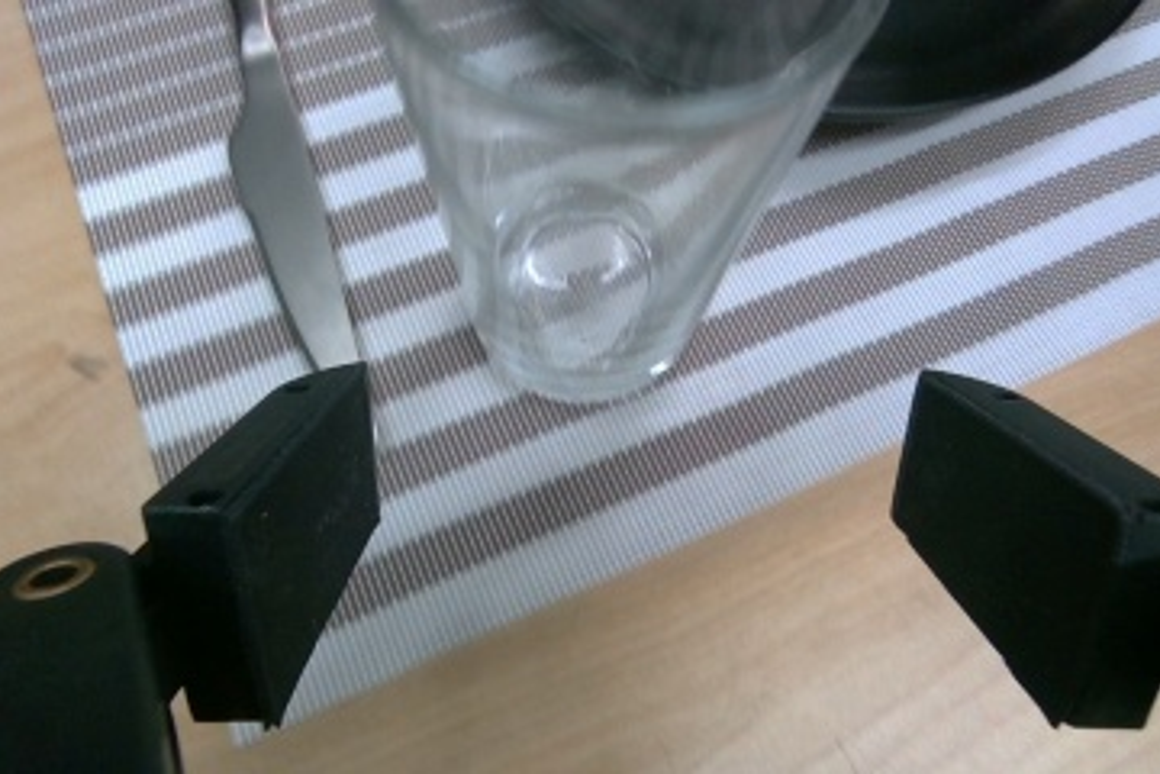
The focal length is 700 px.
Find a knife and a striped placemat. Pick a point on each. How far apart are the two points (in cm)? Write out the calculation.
Knife: pixel (269, 146), depth ≈ 19.1 cm
Striped placemat: pixel (977, 237), depth ≈ 18.9 cm
Offset in the image plane ≈ 19.5 cm
Depth offset = 19.1 − 18.9 = 0.2 cm
Distance = √(offset in the image plane² + depth offset²) = √(19.5² + 0.2²) = 19.5 cm
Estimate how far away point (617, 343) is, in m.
0.132
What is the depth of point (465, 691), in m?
0.155
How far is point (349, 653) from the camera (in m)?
0.157
